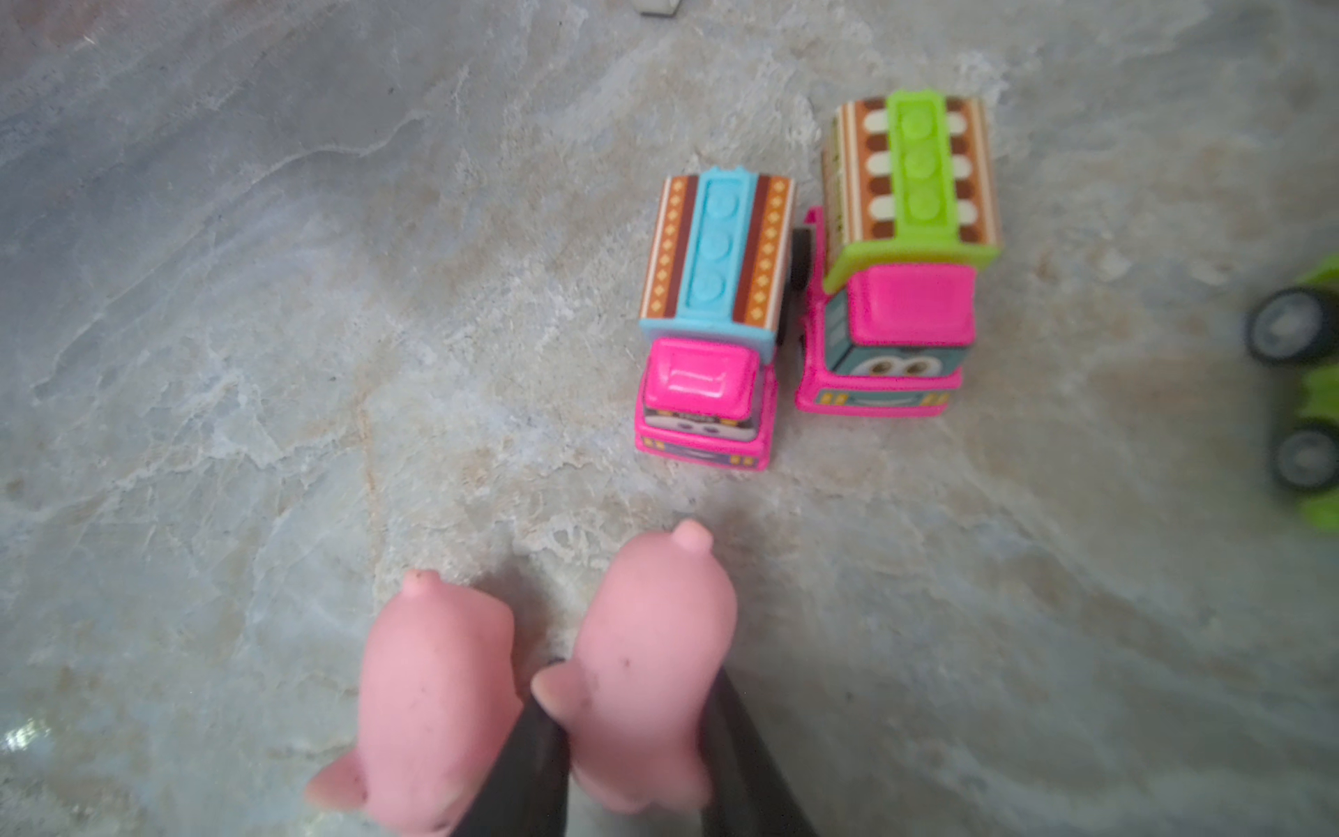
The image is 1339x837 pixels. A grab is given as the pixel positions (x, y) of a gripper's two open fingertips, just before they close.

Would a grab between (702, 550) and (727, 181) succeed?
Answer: Yes

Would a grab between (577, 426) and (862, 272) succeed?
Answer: No

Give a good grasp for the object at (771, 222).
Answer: [[673, 561], [750, 166]]

